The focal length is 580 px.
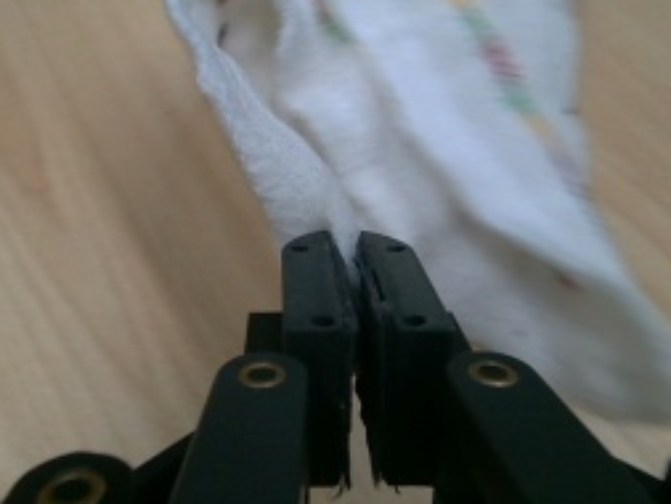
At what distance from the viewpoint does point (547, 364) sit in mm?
115

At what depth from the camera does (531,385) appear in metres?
0.07

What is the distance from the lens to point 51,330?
119 millimetres

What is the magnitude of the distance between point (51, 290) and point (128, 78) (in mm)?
61

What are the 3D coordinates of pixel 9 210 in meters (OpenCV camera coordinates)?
(-0.075, -0.009, 0.128)

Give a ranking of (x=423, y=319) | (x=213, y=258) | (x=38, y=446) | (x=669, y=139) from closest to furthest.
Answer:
(x=423, y=319) → (x=38, y=446) → (x=213, y=258) → (x=669, y=139)

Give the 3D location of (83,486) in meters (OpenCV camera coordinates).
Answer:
(-0.024, 0.023, 0.054)

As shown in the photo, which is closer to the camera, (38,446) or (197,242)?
(38,446)

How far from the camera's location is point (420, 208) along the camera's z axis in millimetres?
125

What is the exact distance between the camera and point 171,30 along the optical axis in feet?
0.52

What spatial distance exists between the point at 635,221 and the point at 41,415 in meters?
0.15

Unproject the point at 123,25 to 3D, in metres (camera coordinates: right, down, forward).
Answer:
(-0.060, -0.064, 0.156)

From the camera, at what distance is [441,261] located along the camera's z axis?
12.3 centimetres

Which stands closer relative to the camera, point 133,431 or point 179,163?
point 133,431

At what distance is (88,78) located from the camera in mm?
147

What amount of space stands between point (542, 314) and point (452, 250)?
0.02 m

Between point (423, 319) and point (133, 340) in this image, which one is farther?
point (133, 340)

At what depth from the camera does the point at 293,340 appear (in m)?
0.07

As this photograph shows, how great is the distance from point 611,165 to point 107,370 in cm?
14.4

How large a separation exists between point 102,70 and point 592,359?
0.14 meters

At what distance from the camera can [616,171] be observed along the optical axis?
16.8 cm

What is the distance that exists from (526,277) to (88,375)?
0.09 metres

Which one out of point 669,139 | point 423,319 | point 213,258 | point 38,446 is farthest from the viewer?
point 669,139
